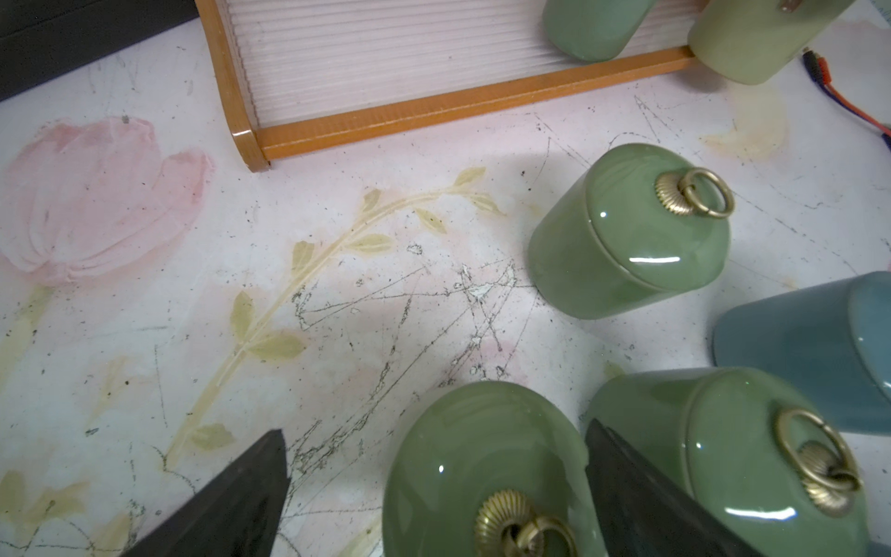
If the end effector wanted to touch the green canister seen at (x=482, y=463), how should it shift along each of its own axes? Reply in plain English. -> In the tool frame, the green canister seen at (x=482, y=463) is offset from the fingertips by 0.013 m right, 0.006 m down and 0.001 m back.
